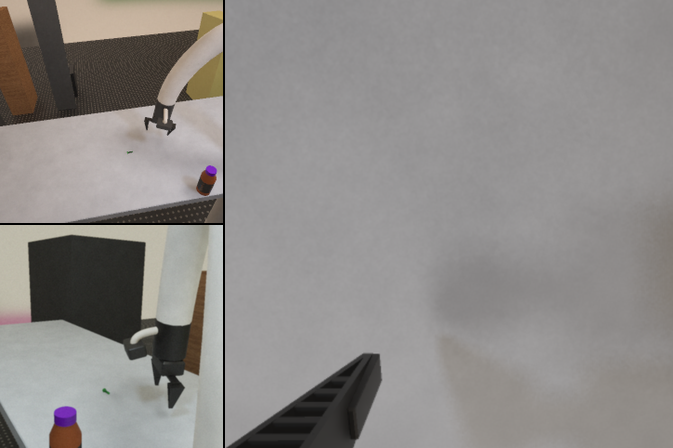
**Okay, the point at 656,326 versus the point at 454,108: which one's closer to the camera? Tell me briefly.**
The point at 454,108 is nearer.

**Which one's nearer, the point at 310,238 or the point at 575,437? Tell me briefly.**
Closer: the point at 310,238

**0.2 m: is the point at 488,236 farther than that from the camera? Write 1 for yes and 0 for no.**
0

**How long would a straight line from the point at 454,108 to the point at 551,146 be, in meters? A rough figure will do. Tell me briefly.**
About 0.03 m apart.

**Looking at this photo, what's the depth of the point at 551,146, in meters? A rough figure will do. Tell me briefly.**
That's 0.14 m.

**The point at 370,223 is how far from the camera, in meters? A rough figure will do. Tell me briefly.**
I'd estimate 0.14 m.

